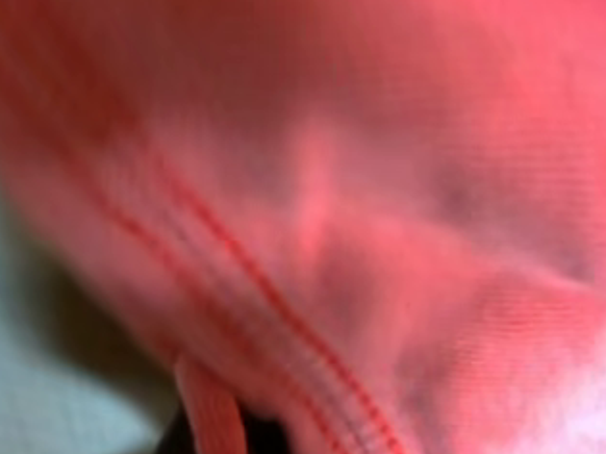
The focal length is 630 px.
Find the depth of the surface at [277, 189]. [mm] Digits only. 87
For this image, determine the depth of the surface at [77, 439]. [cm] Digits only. 9.2
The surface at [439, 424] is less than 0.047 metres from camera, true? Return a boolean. false
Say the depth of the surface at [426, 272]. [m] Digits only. 0.102
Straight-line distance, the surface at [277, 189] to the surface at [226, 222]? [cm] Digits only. 0.9
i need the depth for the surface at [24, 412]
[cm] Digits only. 8.8
